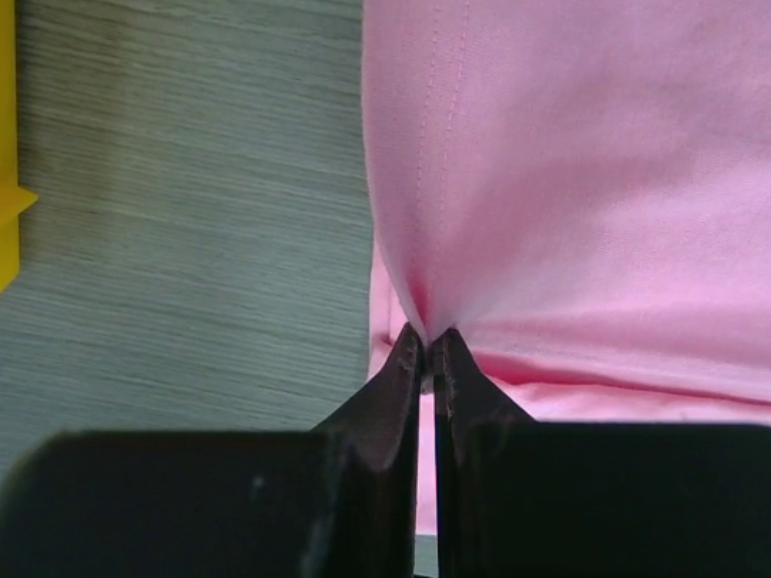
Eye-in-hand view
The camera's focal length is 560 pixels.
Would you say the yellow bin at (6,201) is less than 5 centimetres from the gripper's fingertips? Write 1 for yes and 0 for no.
0

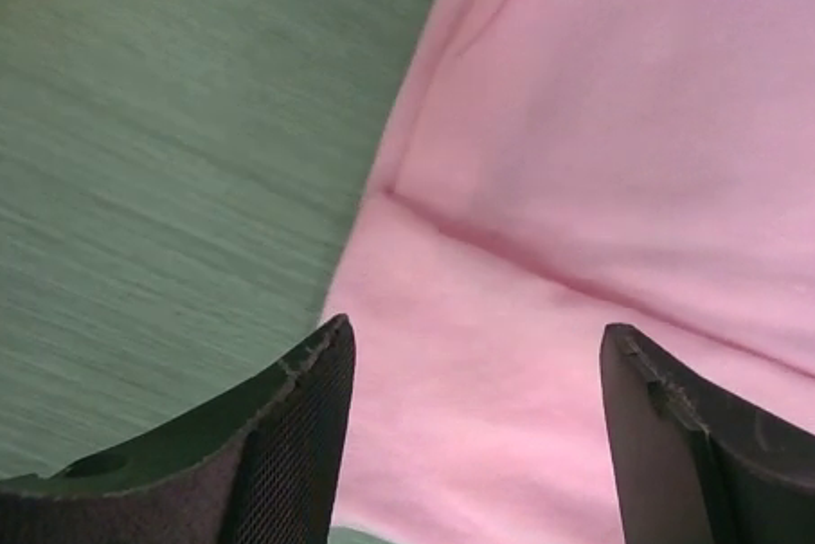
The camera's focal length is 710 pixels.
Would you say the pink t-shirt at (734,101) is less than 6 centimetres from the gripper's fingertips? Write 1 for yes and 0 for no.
0

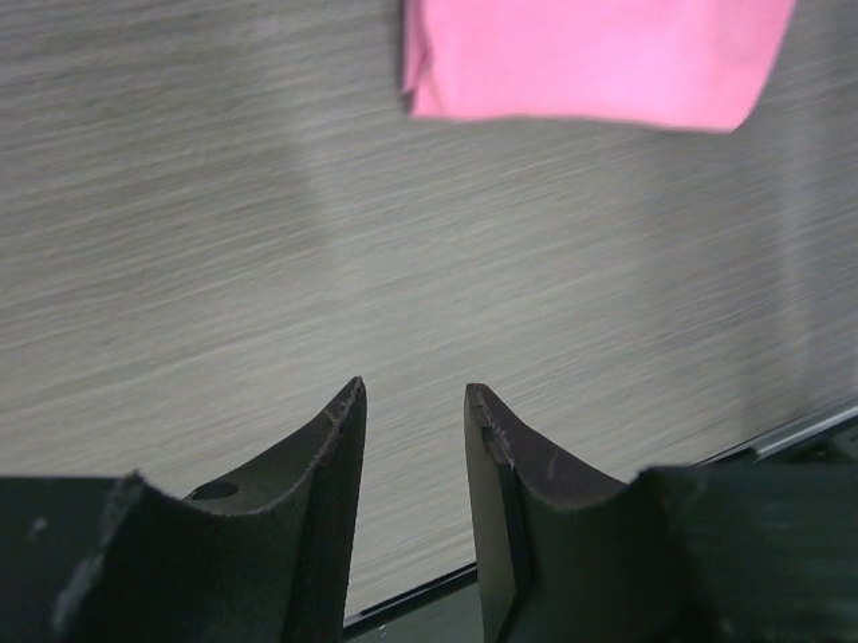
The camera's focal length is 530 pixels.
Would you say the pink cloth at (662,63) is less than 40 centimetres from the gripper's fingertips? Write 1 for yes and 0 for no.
1

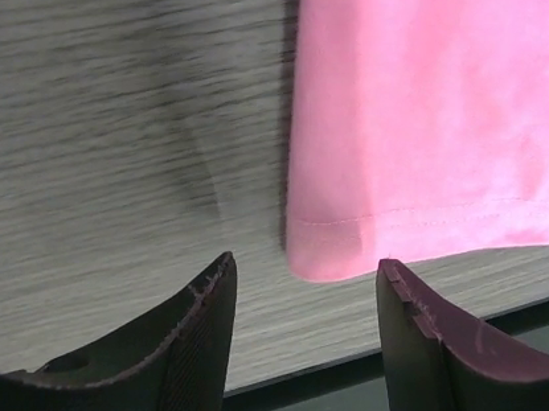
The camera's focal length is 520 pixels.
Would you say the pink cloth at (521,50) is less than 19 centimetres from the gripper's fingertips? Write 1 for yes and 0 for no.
1

